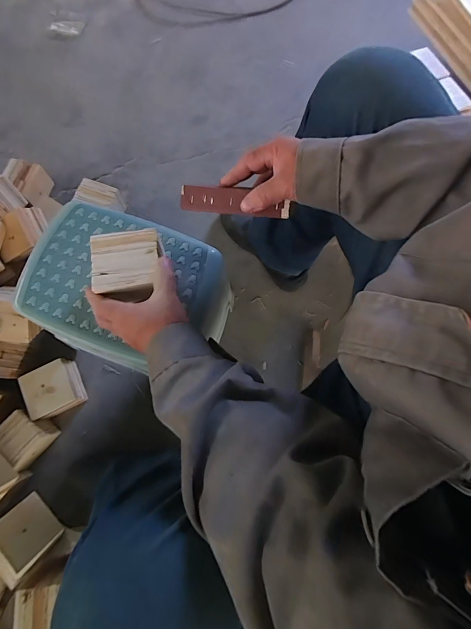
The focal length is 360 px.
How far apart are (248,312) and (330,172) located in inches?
20.38

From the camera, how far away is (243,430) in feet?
1.084

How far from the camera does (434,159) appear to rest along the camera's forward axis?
34.3 cm

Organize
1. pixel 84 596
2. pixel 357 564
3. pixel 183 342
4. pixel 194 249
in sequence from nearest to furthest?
pixel 357 564 → pixel 84 596 → pixel 183 342 → pixel 194 249

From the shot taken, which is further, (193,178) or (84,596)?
(193,178)

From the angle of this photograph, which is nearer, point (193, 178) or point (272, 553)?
point (272, 553)

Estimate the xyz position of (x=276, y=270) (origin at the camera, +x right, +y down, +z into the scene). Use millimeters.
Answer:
(89, -104, 791)

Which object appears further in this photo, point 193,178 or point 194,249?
point 193,178

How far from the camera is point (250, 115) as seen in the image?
95.7cm

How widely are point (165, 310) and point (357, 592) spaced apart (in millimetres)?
315

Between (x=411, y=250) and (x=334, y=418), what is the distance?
6.79 inches

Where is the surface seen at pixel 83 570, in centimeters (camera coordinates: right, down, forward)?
(-12.5, 20.4, 31.1)

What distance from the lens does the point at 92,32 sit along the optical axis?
1.047 metres

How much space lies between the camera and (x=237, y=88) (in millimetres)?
1004

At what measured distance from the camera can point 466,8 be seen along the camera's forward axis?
867 mm

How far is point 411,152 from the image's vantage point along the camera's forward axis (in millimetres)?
348

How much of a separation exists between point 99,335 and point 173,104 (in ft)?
2.597

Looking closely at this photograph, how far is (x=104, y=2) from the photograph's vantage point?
1.092 meters

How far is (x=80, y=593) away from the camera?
29.9cm

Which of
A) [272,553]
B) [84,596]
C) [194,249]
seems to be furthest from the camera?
[194,249]

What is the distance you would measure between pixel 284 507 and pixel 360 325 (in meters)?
0.140

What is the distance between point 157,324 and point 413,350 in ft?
0.955

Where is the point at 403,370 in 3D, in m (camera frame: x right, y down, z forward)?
(0.099, 0.031, 0.225)
